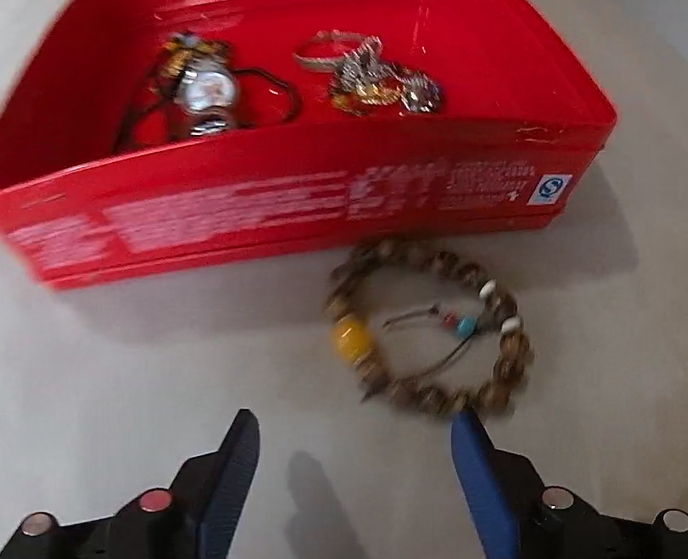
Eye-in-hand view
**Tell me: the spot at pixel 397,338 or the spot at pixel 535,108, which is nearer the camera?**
The spot at pixel 397,338.

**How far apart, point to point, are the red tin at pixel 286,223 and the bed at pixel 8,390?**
Around 14 cm.

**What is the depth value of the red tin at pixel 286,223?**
Around 15 cm.

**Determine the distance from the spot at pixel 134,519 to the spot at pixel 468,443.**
Around 8 cm.

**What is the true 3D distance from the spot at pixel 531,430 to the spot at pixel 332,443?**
Around 7 cm.

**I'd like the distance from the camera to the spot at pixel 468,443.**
Around 10 cm.

